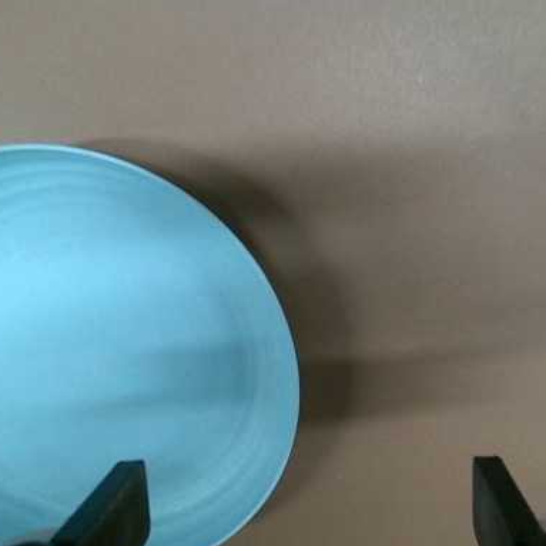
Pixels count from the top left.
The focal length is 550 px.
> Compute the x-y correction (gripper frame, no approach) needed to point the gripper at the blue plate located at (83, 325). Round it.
11 centimetres to the left / 2 centimetres up
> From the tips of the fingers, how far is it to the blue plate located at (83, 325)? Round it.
~15 centimetres
